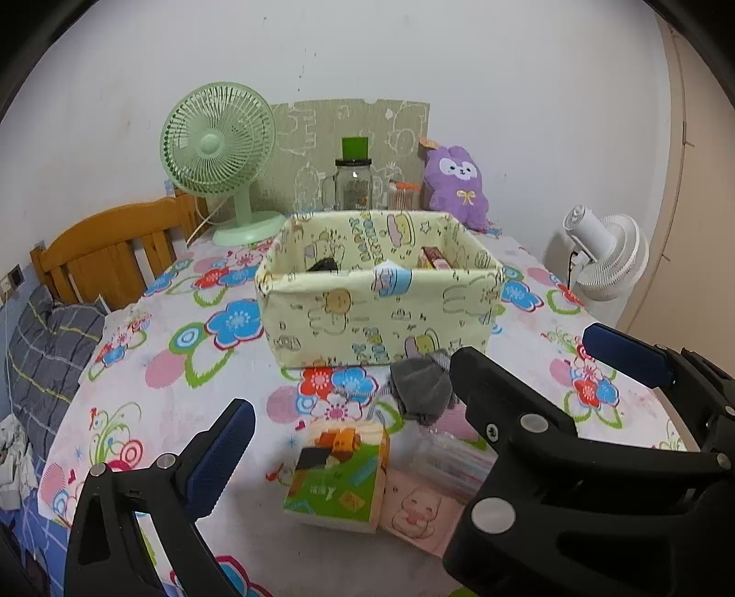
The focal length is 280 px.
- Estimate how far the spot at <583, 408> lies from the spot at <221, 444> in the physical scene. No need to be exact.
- The segment joining the spot at <221, 444> and the spot at <583, 408> has a length of 284 millimeters.
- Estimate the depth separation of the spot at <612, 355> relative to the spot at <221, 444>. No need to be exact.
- The extra depth of the spot at <612, 355> over the spot at <221, 444> is 29 millimeters.
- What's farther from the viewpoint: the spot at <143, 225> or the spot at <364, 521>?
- In this photo, of the spot at <143, 225> and the spot at <364, 521>, the more distant one is the spot at <143, 225>.
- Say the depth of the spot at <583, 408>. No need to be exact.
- Measured from the camera, the spot at <583, 408> is 203 millimeters away.
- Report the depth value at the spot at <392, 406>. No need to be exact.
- From where the picture was taken, the spot at <392, 406> is about 221 millimeters away.
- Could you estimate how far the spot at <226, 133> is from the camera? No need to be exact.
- In camera coordinates, the spot at <226, 133> has a depth of 330 millimeters.
